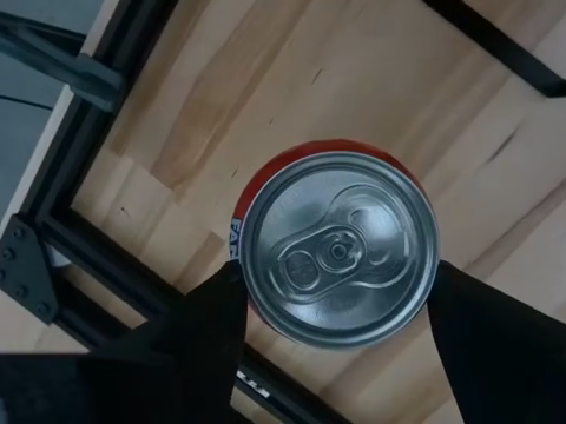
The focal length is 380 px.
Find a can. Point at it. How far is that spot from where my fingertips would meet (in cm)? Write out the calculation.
Where the fingertips would meet: at (338, 282), depth ~ 11.0 cm
Can: at (336, 239), depth ~ 10.3 cm
Forward = object depth - fingertip depth = 10.3 - 11.0 = -0.7 cm
Right of the fingertips ~ -0.1 cm
Down from the fingertips ~ -1.3 cm
Total distance = sqrt(forward**2 + right**2 + down**2) = sqrt((-0.7)**2 + (-0.1)**2 + (-1.3)**2) = 1.5 cm
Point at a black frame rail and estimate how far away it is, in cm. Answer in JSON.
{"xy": [47, 223], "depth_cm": 25.5}
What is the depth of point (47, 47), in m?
0.211
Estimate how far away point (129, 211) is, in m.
0.264
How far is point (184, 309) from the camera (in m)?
0.074
